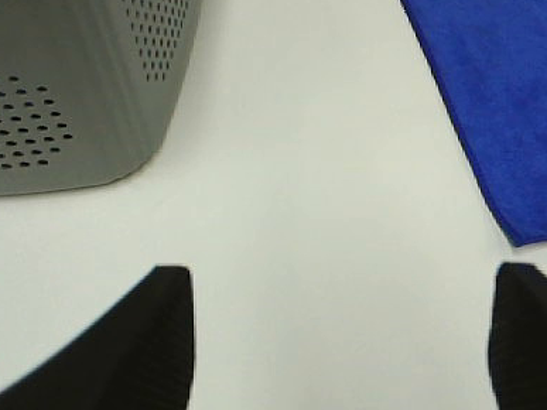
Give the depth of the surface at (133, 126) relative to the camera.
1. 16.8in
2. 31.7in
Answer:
1
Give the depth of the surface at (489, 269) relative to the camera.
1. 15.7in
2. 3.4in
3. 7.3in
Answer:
1
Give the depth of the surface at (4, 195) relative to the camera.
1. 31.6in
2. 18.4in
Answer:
2
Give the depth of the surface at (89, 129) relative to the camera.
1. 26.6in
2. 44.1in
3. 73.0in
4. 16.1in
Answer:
4
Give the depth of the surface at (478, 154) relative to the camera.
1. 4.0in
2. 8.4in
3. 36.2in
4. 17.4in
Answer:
4
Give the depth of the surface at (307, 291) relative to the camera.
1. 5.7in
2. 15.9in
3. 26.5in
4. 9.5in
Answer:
2
